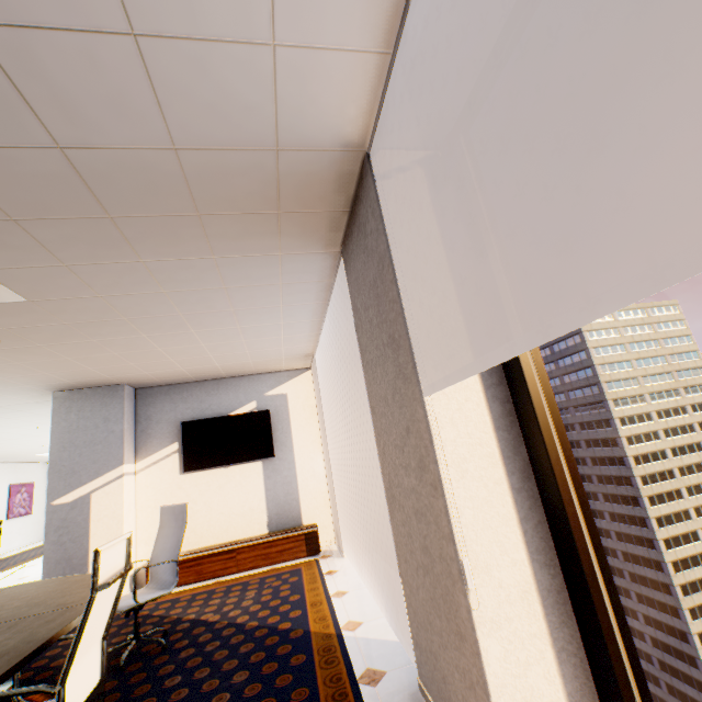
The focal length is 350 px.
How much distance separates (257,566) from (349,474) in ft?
6.09

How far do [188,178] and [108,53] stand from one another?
64 centimetres

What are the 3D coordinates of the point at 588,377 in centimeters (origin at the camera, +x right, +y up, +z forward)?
(4681, -530, 6919)

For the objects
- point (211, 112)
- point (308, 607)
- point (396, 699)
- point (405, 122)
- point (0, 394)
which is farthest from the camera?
point (0, 394)

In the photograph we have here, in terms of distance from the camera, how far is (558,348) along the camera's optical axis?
248 ft

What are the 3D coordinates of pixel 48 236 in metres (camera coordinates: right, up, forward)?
(-1.88, 0.71, 2.19)

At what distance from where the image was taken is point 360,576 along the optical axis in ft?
13.5

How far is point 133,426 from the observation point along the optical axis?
18.7ft

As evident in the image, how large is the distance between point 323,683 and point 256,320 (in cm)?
318

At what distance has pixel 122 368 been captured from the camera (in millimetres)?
4805

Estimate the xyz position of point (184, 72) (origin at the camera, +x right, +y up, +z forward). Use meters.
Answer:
(-0.68, 1.13, 1.43)

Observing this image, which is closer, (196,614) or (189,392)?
(196,614)

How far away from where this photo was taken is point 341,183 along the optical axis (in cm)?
217

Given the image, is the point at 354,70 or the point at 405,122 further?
the point at 405,122

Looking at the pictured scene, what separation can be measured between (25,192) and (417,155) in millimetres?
2121

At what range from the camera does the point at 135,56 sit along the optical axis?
135cm

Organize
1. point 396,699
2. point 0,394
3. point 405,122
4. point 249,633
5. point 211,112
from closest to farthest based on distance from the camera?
point 211,112
point 405,122
point 396,699
point 249,633
point 0,394

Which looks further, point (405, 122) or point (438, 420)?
point (405, 122)

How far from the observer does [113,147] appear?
1690 mm

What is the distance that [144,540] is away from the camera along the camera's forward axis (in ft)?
17.5

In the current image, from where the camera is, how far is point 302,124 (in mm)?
1740

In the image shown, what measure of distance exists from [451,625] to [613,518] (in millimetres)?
87982

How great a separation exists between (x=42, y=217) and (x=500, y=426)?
2.75 m
